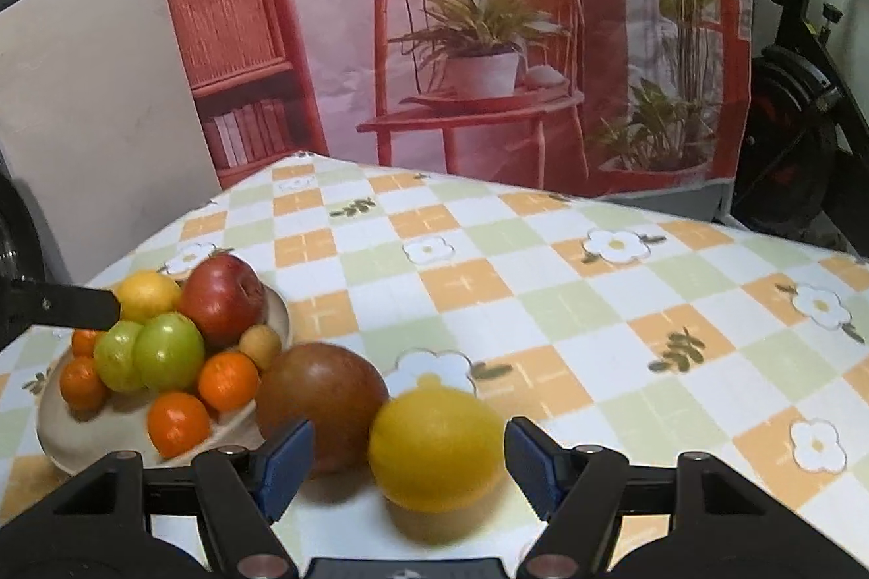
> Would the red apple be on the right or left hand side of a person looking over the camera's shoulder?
Left.
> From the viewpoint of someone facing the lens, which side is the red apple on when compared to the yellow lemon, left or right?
Right.
